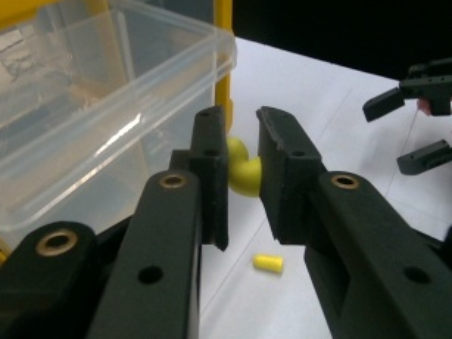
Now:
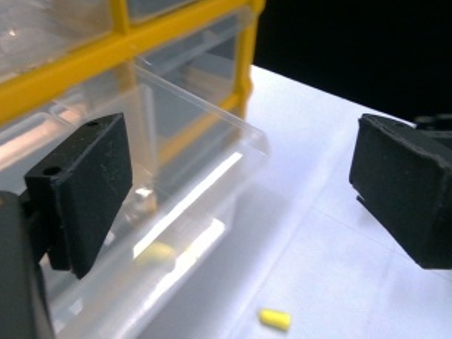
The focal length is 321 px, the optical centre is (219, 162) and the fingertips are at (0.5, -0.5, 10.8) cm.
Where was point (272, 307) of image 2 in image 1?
[265, 252]
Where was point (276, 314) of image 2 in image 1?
[269, 258]
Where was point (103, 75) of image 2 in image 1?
[76, 4]
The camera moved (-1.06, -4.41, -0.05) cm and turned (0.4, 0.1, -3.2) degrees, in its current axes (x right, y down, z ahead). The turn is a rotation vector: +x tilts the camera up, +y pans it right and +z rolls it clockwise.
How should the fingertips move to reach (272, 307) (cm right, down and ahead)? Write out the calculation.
In image 1: (265, 252)
Lens distortion: small
With the camera's turn undone = (265, 252) rotated by (-0.4, -0.1, 3.2) degrees = (259, 257)
Disparity in y = 257 - 307 = -50 px
Pixels from centre = 257 - 162 = 95 px
Depth = (focal length × move down - pixels from centre × move ahead) / disparity = (321 × (-4.41) - 95 × (-0.05)) / (-50) = (-1415.61 - (-4.75)) / (-50) = -1410.86 / (-50) = 28.2 cm
Right of the camera = (x - centre x) × depth / focal length = (272 - 219) × 28.2 / 321 = 4.7 cm
Down from the camera = (y - centre y) × depth / focal length = (307 - 162) × 28.2 / 321 = 12.7 cm
From the fingertips = (right, down, depth) - fingertips = (4.7, 12.7, 28.2) - (0.5, -0.5, 10.8) = (4.2, 13.2, 17.4) cm
Is that point where the fingertips would close? no
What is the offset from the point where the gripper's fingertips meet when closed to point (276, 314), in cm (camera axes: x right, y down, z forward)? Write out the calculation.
In image 1: (269, 258)
Lens distortion: small
With the camera's turn undone = (269, 258) rotated by (-0.4, -0.1, 3.2) degrees = (263, 263)
Disparity in y = 263 - 314 = -51 px
Pixels from centre = 263 - 162 = 101 px
Depth = (focal length × move down - pixels from centre × move ahead) / disparity = (321 × (-4.41) - 101 × (-0.05)) / (-51) = (-1415.61 - (-5.05)) / (-51) = -1410.56 / (-51) = 27.7 cm
Right of the camera = (x - centre x) × depth / focal length = (276 - 219) × 27.7 / 321 = 4.9 cm
Down from the camera = (y - centre y) × depth / focal length = (314 - 162) × 27.7 / 321 = 13.1 cm
From the fingertips = (right, down, depth) - fingertips = (4.9, 13.1, 27.7) - (0.5, -0.5, 10.8) = (4.4, 13.6, 16.9) cm
Is that point where the fingertips would close? no
